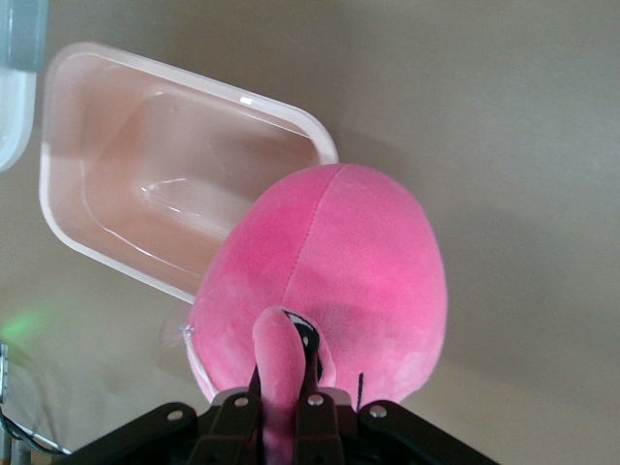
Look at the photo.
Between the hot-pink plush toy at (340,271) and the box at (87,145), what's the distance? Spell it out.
Forty-two centimetres.
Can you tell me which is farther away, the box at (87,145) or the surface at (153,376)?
The surface at (153,376).
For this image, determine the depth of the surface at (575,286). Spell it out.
Forty-five centimetres.
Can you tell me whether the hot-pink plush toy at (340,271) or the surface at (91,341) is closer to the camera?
The hot-pink plush toy at (340,271).
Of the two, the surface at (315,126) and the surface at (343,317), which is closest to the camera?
The surface at (343,317).
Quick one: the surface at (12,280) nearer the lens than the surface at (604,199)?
No.
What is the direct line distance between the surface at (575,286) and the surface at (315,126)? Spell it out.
Thirty-seven centimetres.
